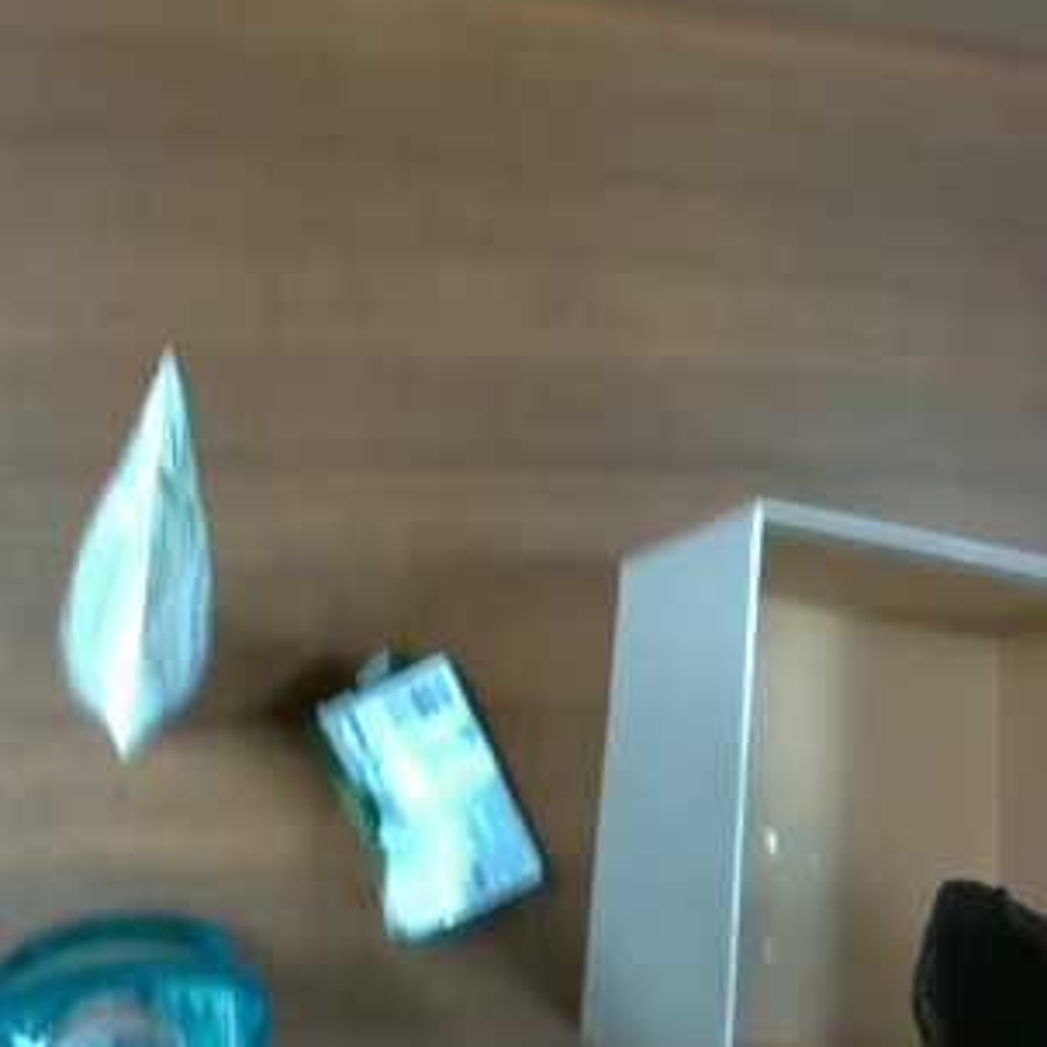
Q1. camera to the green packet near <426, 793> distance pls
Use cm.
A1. Somewhere near 39 cm.

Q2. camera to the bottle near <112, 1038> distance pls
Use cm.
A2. Somewhere near 23 cm.

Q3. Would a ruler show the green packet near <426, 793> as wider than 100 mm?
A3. no

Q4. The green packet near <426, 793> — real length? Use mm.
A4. Somewhere around 93 mm.

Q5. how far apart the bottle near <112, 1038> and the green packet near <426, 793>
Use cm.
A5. About 18 cm.

